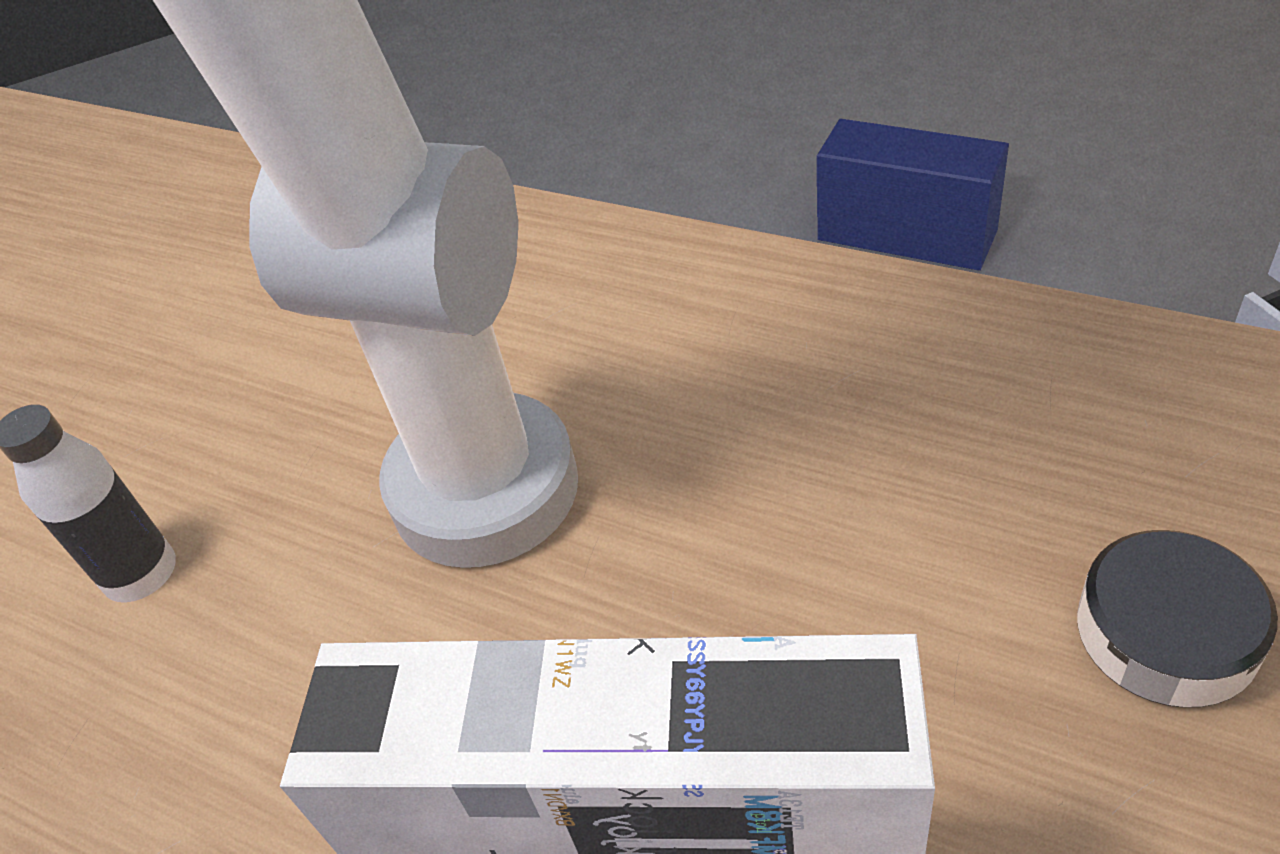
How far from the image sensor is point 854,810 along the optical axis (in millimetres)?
370

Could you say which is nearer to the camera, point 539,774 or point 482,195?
point 539,774

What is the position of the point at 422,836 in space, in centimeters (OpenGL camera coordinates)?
(-8.1, -15.2, -41.1)

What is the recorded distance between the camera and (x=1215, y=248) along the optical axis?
2.01m

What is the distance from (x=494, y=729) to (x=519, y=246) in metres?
0.52

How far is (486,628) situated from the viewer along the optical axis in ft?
2.01

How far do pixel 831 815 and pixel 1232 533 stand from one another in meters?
0.34

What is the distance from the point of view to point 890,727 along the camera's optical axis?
37.0cm

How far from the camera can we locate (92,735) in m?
0.60

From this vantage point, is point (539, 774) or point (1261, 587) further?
point (1261, 587)

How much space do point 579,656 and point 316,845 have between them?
227 millimetres

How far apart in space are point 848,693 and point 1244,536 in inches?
12.87

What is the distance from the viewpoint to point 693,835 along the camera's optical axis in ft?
1.29

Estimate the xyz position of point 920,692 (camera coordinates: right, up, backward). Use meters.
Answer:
(0.096, -0.090, -0.377)

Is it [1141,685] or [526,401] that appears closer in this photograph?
[1141,685]

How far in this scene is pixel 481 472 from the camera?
2.021 feet

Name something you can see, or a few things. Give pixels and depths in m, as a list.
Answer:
- can (1176,618): 0.523 m

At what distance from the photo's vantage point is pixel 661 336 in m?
0.75
